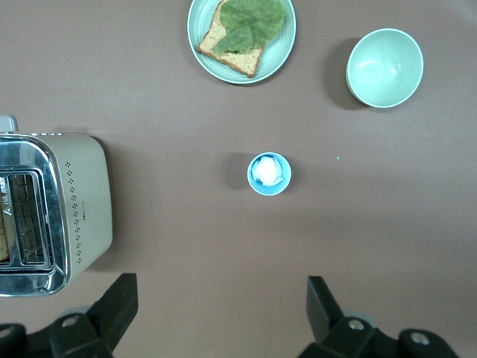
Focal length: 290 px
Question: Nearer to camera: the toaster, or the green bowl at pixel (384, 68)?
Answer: toaster

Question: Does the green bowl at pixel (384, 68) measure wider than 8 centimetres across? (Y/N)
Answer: Y

